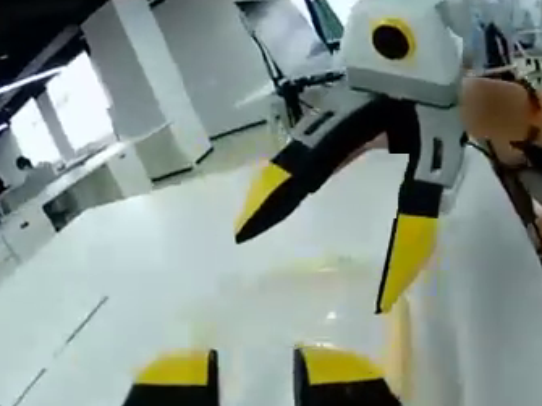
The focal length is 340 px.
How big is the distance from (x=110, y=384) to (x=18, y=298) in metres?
0.671

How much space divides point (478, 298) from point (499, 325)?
1.70 inches

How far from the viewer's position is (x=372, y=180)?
0.656 metres

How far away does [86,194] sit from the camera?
10.068 ft

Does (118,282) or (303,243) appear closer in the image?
(303,243)

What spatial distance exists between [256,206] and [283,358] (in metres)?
0.171

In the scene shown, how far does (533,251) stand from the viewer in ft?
0.923

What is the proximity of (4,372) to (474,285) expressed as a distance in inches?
27.04

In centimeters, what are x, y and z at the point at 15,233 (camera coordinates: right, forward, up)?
(-197.3, 210.2, -26.0)

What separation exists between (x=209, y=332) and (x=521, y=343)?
32.9 cm

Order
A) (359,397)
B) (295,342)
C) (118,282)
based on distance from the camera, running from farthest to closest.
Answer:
1. (118,282)
2. (295,342)
3. (359,397)

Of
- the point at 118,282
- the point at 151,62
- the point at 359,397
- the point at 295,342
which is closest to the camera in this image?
the point at 359,397

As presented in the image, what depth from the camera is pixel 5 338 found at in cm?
51.5

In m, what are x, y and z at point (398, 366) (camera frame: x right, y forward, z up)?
(0.105, 0.242, -0.133)

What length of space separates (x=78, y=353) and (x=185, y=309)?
18.2 cm

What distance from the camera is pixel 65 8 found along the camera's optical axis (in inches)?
109.90

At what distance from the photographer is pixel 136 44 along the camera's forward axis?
3635mm

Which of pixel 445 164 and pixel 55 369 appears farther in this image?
pixel 55 369

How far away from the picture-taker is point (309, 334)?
0.323 metres

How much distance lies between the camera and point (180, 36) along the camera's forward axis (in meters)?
4.572

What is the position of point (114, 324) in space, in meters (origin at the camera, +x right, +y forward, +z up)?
(-0.240, 0.465, -0.190)

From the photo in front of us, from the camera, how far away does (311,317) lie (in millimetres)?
347

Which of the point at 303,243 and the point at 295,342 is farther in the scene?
the point at 303,243
